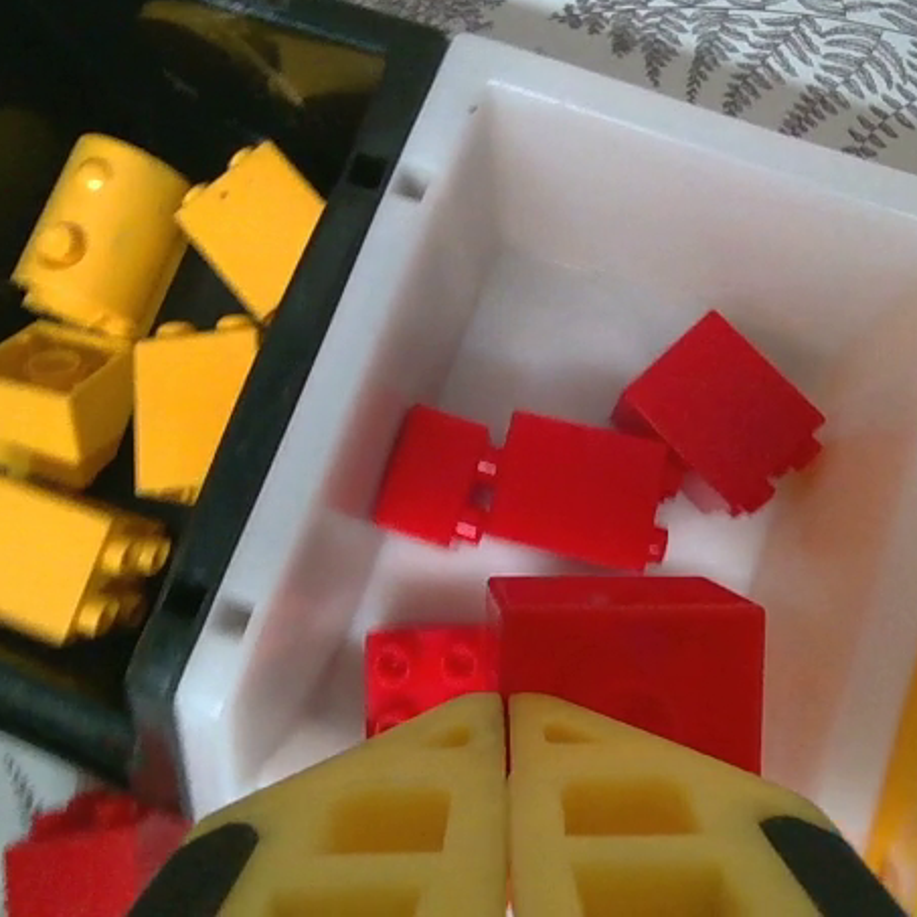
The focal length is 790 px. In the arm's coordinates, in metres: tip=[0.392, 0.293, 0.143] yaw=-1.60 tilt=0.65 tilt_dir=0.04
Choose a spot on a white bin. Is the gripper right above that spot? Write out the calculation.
White bin: pixel (691, 252)
Going straight down, the gripper lands at: (517, 691)
Offset right in the image ≈ 0.042 m
Offset up in the image ≈ 0.096 m
Image right, in the arm's axes = (cos(yaw), sin(yaw)) = (cos(-1.60), sin(-1.60)) = (-0.029, -1.000)
Image up, in the arm's axes = (-sin(yaw), cos(yaw)) = (1.000, -0.029)
Move = offset right × image right + offset up × image up = 0.042 × (-0.029, -1.000) + 0.096 × (1.000, -0.029) = (0.095, -0.045) m
Target = tip + move = (0.392, 0.293) + (0.095, -0.045) = (0.487, 0.248) m
Length of the move = √(0.095² + (-0.045)²) = 0.105 m
Lined up (within 0.02 m)? 0.105 ≥ 0.02, so no
